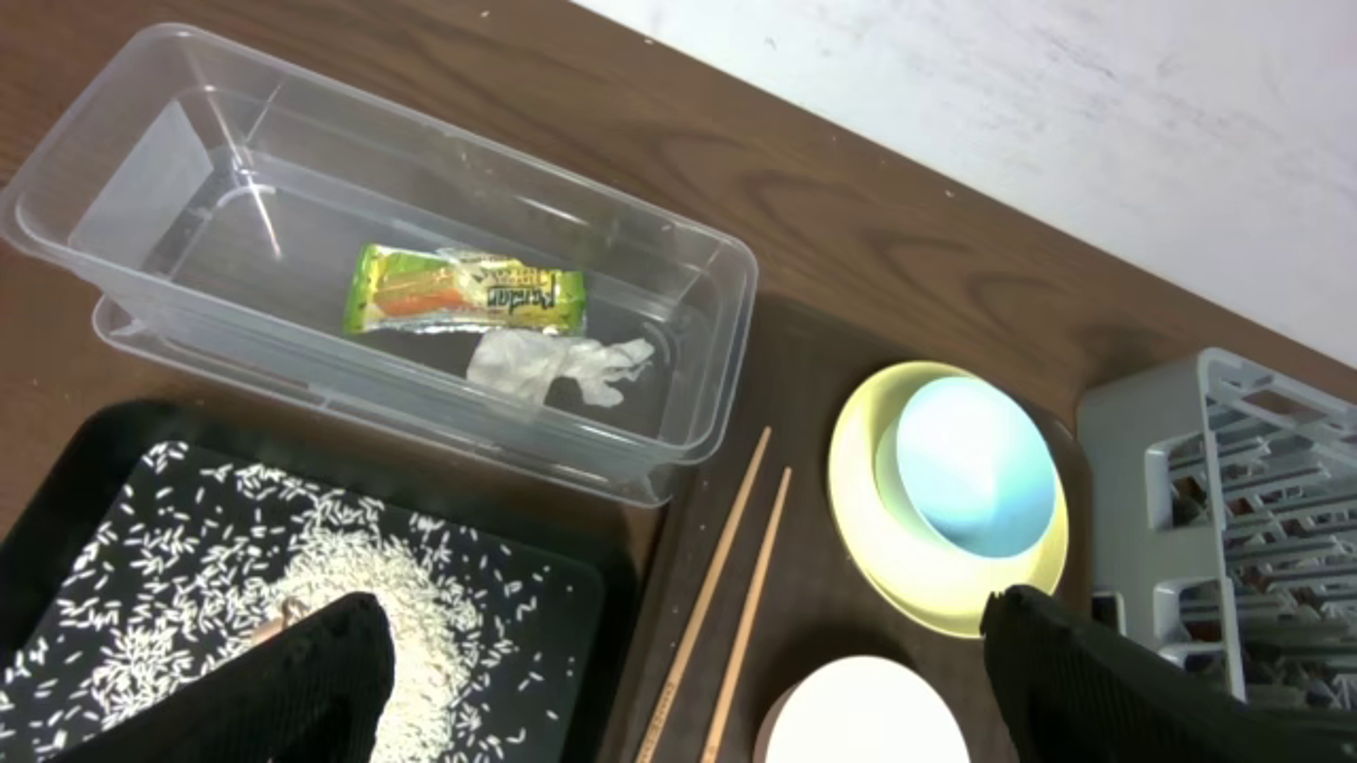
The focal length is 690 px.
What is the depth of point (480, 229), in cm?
43.1
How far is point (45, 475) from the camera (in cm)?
32.9
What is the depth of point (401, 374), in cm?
31.2
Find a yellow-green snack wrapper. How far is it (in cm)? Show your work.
Location: (450, 289)
Endpoints: (353, 288), (584, 290)
Apparent span = sqrt((584 - 353)^2 + (290 - 288)^2) = 231 px
Real span ≈ 13.2 cm
Depth = focal length * real span / apparent span = 690 * 13.2 / 231 = 39.4 cm
